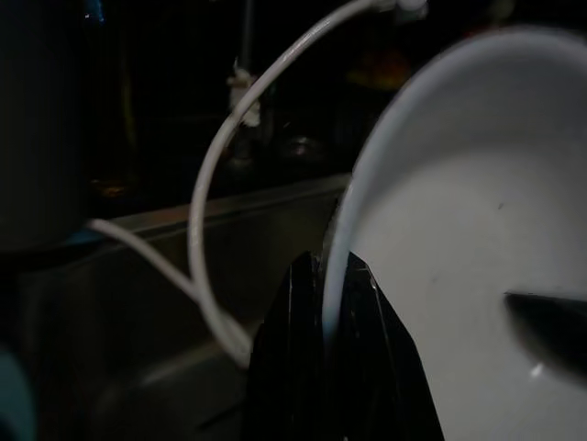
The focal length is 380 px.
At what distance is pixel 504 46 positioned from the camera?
8.5cm

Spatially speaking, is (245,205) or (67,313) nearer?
(67,313)

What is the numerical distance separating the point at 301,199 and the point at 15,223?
307 mm

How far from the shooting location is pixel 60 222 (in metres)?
0.305

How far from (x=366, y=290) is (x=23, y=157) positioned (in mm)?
280

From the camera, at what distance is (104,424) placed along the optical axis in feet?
1.184

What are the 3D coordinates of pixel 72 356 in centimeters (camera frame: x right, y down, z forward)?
(-18.8, 11.7, 31.8)

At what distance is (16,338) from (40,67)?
0.593 feet

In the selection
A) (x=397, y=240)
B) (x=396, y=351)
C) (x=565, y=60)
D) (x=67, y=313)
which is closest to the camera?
(x=396, y=351)

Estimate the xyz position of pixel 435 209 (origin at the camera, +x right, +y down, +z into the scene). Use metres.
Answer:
(0.048, -0.003, 0.127)

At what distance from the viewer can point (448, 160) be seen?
0.123m

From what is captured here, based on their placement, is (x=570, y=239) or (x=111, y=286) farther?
(x=111, y=286)

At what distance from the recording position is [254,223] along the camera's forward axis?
0.456 m

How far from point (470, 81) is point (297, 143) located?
463mm

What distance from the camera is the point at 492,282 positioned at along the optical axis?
13.8cm

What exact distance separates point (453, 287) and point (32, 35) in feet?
0.922

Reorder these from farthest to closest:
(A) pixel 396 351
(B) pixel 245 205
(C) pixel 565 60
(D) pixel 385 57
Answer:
1. (D) pixel 385 57
2. (B) pixel 245 205
3. (C) pixel 565 60
4. (A) pixel 396 351

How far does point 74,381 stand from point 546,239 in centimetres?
36.1

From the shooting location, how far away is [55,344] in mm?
294

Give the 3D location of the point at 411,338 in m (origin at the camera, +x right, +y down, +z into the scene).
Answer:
(0.022, 0.023, 0.070)

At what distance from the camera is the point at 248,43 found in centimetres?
40.4

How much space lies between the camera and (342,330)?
0.243 ft
